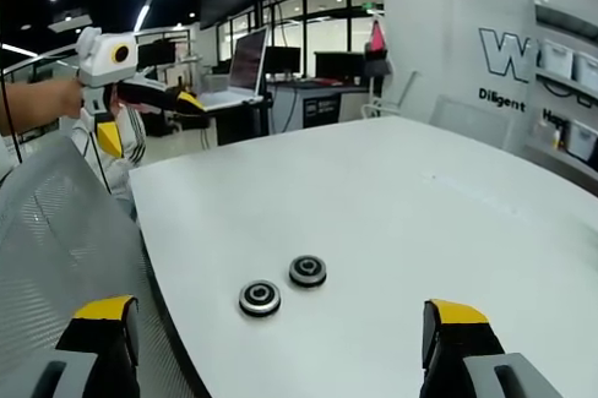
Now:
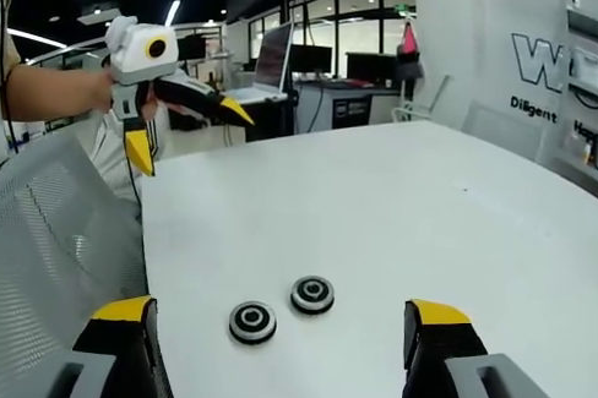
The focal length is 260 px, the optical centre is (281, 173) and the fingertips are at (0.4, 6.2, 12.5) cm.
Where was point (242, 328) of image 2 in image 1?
[251, 303]
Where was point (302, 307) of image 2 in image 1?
[299, 282]
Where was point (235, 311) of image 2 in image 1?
[244, 289]
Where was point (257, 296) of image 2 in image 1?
[262, 276]
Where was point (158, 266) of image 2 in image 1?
[162, 255]
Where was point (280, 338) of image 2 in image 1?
[284, 311]
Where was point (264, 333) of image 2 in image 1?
[271, 307]
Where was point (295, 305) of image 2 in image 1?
[294, 280]
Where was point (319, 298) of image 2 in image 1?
[313, 273]
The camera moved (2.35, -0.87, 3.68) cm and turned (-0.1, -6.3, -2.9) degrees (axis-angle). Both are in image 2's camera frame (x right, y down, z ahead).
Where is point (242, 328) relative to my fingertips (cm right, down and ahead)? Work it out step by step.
Same point in image 1: (251, 303)
Lens distortion: too large to triangulate
Depth by eye ≈ 19.4 cm
Right of the camera ≈ -3.4 cm
Down from the camera ≈ 13.4 cm
Offset = (right, down, depth) - fingertips = (-3.4, 13.4, 19.4) - (0.4, 6.2, 12.5) = (-3.8, 7.2, 6.9) cm
Between the fingers? no
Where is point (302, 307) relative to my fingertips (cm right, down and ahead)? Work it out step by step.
Same point in image 1: (299, 282)
Lens distortion: too large to triangulate
Depth by eye ≈ 22.3 cm
Right of the camera ≈ 2.0 cm
Down from the camera ≈ 12.8 cm
Offset = (right, down, depth) - fingertips = (2.0, 12.8, 22.3) - (0.4, 6.2, 12.5) = (1.6, 6.6, 9.8) cm
Between the fingers? no
